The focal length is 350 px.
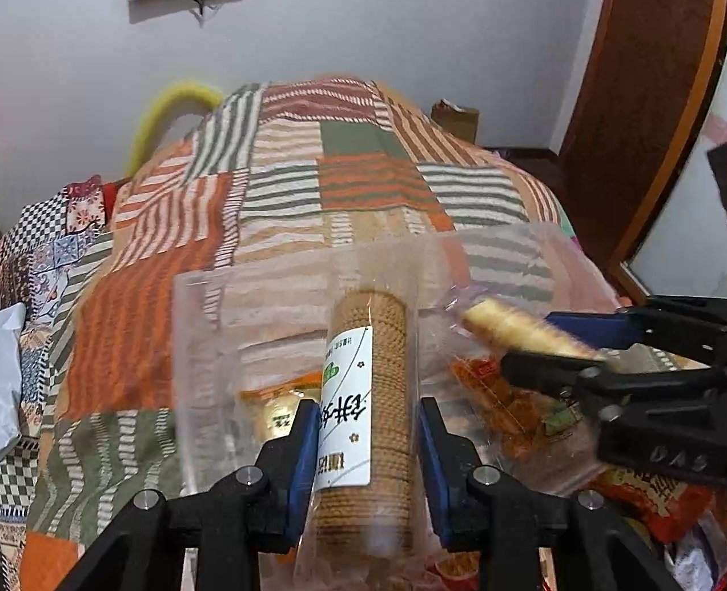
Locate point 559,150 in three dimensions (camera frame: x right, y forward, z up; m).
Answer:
(1.274, 1.912, 0.979)

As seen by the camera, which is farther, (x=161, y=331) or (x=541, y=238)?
(x=541, y=238)

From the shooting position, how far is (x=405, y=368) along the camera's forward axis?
0.396 ft

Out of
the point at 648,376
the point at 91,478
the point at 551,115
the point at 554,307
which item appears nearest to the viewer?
the point at 648,376

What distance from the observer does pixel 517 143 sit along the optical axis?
1868 mm

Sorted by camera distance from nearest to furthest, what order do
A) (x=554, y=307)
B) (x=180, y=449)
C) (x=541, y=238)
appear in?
(x=180, y=449) < (x=554, y=307) < (x=541, y=238)

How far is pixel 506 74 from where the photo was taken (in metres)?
1.47

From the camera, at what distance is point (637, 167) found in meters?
1.37

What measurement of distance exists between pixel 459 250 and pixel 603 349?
0.535 ft

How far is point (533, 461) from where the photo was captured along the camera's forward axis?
17.3 cm

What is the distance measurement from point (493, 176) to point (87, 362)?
1.596 feet

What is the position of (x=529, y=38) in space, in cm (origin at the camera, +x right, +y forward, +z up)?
(84.8, 132.0, 137.1)

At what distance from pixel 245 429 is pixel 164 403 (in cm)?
7.9

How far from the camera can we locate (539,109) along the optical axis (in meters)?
1.72

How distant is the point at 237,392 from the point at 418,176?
298 mm

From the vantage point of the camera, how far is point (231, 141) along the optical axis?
1.376 feet

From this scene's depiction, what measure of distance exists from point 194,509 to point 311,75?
1.48 metres

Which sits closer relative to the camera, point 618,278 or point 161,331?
point 161,331

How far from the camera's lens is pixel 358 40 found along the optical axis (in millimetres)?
1148

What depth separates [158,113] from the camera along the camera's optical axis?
1.04 m

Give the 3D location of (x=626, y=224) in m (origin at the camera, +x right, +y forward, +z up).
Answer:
(1.422, 1.495, 0.419)

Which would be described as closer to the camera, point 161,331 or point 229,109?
point 161,331

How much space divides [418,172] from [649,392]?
13.76 inches
